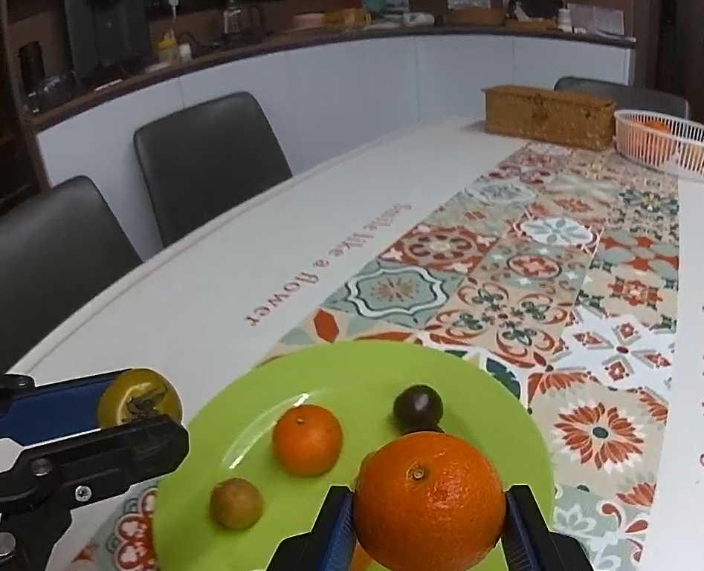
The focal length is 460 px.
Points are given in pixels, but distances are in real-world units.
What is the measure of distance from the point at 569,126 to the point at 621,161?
12.7cm

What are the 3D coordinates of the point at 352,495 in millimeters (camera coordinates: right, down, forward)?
(-1, 53, 107)

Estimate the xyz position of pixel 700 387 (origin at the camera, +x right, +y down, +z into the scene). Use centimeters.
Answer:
(24.6, 6.3, 25.1)

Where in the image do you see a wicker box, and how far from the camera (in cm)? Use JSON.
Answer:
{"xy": [548, 116], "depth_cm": 79.3}

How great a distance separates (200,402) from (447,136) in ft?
2.46

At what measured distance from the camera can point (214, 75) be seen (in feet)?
3.60

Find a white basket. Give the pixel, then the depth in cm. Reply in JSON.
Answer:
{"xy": [678, 145], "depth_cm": 63.6}

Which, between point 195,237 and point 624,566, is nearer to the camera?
point 624,566

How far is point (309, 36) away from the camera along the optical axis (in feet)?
4.43

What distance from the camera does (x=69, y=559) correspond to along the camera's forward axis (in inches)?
8.36

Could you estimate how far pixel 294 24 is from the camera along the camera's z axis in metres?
1.60

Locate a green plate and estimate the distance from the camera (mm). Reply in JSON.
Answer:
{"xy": [244, 420], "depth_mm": 275}

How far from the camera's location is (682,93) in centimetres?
157.5

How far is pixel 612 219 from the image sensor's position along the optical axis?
0.49m

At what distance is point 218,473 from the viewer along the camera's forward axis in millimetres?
245

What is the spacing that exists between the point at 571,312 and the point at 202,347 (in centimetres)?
31.1

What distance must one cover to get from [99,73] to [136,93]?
1.209 ft

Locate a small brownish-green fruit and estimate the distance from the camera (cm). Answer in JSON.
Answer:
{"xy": [236, 503], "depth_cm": 21.0}

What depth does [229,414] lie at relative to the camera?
27.7 cm

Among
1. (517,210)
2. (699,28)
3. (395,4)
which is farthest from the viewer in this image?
(395,4)

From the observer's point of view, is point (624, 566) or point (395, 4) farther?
point (395, 4)
